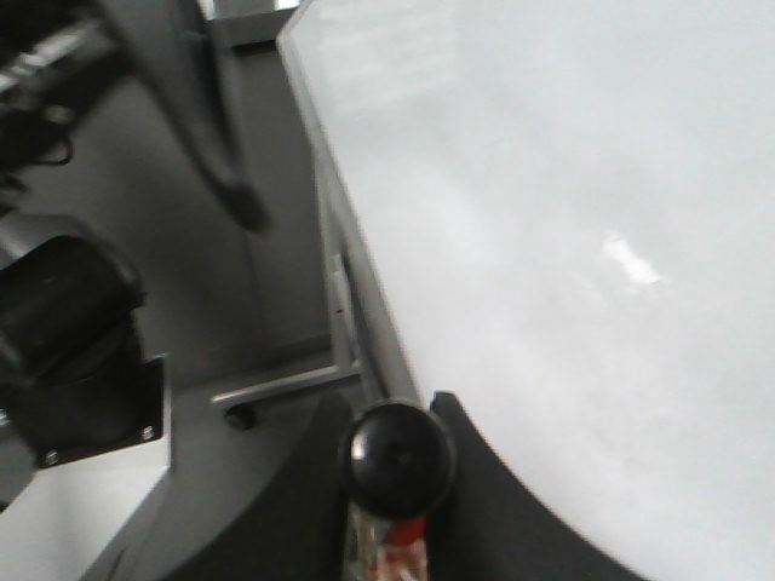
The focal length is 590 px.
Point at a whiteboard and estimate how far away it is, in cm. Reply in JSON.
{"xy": [581, 242], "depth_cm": 31.8}
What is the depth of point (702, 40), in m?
0.299
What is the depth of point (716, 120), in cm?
28.1
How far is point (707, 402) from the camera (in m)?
0.246
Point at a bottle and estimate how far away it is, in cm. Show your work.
Position in the image: (400, 454)
Opposite edges: (346, 490), (447, 490)
Span in the image = 447 - 346 = 101 px
True span ≈ 1.2 cm
Depth = focal length × true span / span in the image = 590 × 1.2 / 101 = 7.0 cm
